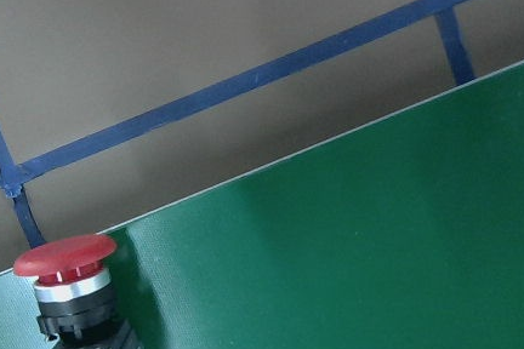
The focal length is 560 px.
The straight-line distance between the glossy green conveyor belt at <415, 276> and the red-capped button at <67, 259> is 14 centimeters.
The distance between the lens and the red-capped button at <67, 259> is 21 centimeters.
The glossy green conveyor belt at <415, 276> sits 23 centimeters from the camera.
